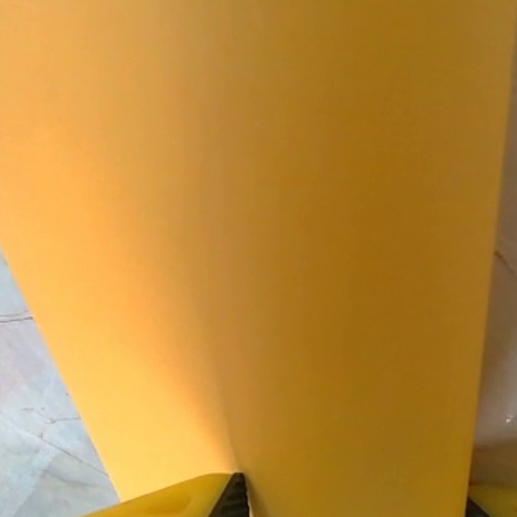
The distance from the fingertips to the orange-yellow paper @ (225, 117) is 6 cm.
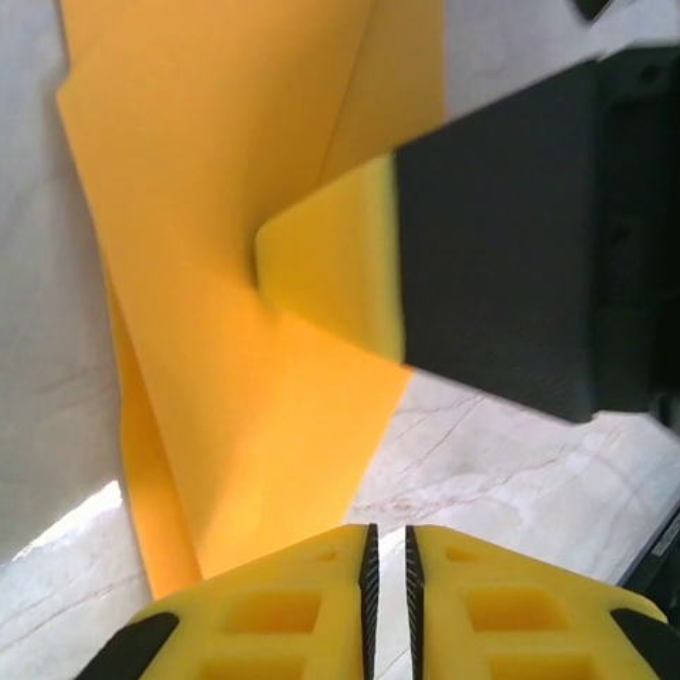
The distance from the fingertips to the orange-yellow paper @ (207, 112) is 9 cm.
